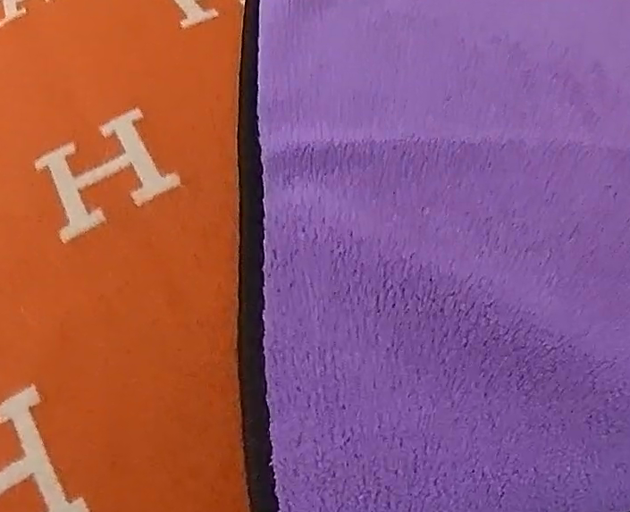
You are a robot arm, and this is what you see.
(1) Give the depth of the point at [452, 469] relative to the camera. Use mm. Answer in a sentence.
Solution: The point at [452, 469] appears at a camera distance of 130 millimeters.
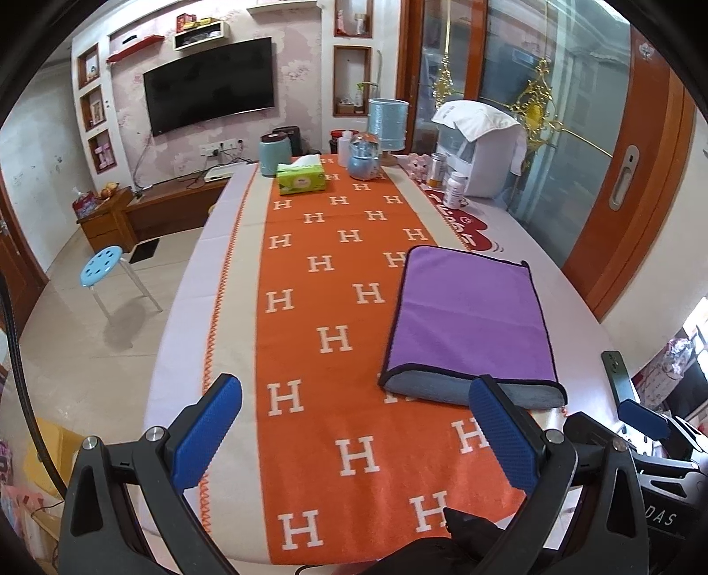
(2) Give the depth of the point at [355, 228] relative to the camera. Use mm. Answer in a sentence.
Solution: The point at [355, 228] appears at a camera distance of 609 millimeters.
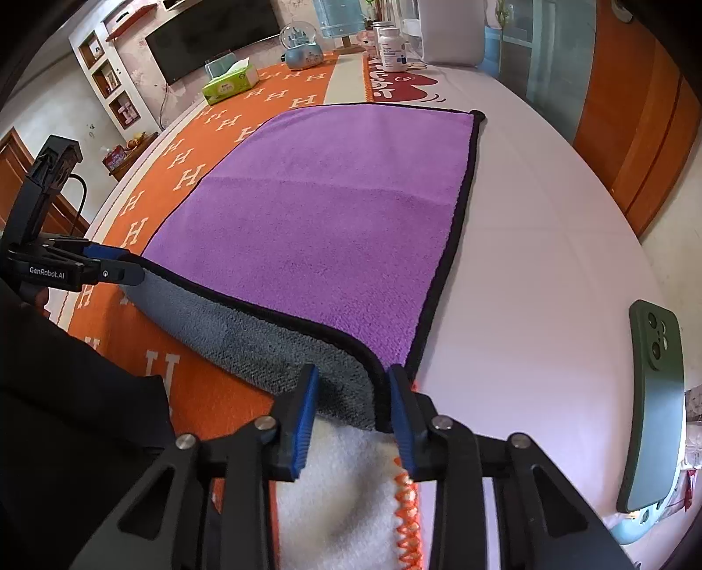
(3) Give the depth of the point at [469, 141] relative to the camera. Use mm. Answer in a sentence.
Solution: The point at [469, 141] appears at a camera distance of 220 millimeters.
